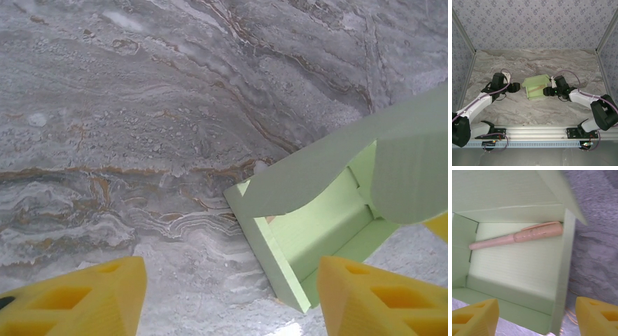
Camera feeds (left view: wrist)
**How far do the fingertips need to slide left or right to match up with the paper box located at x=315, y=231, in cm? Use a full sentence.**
Centering the tool tip on the paper box located at x=315, y=231 calls for a sideways translation of 8.0 cm right.

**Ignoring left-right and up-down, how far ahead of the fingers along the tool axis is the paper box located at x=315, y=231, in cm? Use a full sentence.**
For the fingertips to be even with the paper box located at x=315, y=231, the arm must advance 13.9 cm.

